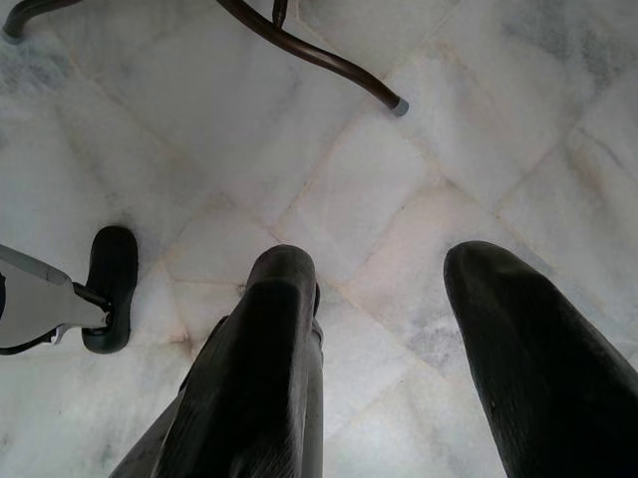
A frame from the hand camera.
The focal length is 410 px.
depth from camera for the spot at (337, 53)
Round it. 25 inches
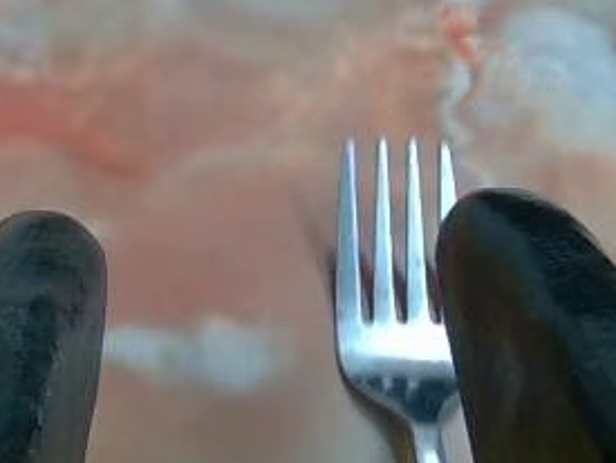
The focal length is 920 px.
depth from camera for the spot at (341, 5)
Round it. 9 inches
